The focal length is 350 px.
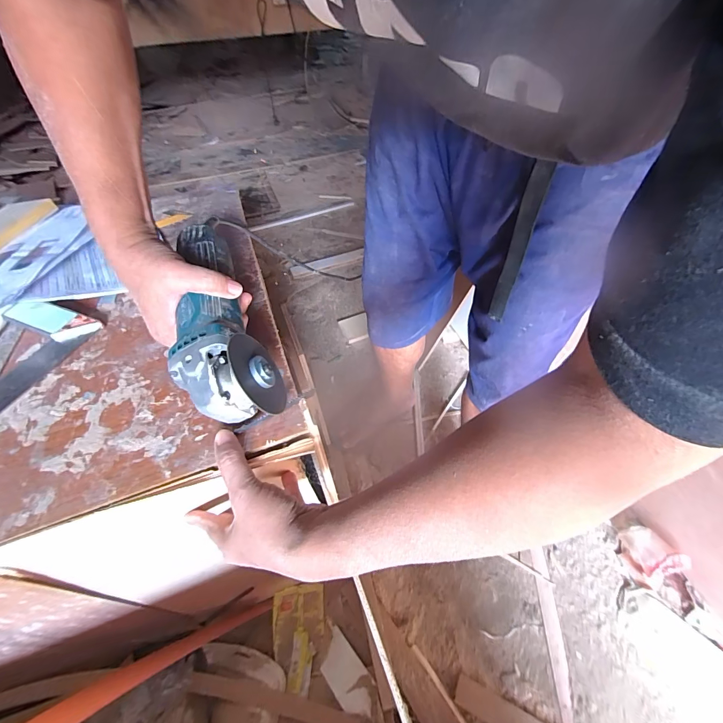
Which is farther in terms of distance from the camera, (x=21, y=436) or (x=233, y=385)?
(x=21, y=436)

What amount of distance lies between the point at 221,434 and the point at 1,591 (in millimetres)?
245

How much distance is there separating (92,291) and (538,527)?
55.0 cm

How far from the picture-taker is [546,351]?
1.662 ft

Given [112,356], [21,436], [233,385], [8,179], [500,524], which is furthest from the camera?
[8,179]

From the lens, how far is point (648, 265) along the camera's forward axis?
13.5 cm

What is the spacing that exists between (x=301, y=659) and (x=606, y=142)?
2.791 ft

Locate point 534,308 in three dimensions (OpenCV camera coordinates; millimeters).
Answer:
(226, -69, 461)

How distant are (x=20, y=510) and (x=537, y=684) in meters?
0.82

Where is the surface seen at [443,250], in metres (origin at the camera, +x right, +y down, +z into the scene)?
(0.129, -0.175, 0.556)

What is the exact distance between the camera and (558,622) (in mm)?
685

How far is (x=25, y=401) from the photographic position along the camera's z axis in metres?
0.36

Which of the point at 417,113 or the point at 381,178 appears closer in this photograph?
the point at 417,113

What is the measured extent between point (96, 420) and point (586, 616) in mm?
890

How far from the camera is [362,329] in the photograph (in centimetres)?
121.5

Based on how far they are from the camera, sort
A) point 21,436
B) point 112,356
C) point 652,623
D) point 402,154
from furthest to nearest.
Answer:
point 652,623
point 402,154
point 112,356
point 21,436

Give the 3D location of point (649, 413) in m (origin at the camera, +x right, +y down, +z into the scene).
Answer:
(0.123, 0.022, 0.151)

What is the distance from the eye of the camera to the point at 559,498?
0.560 ft

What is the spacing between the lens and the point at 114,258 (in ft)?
1.09

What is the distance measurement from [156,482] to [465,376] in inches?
36.45

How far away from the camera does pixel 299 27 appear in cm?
189.1

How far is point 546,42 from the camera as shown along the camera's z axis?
0.521ft
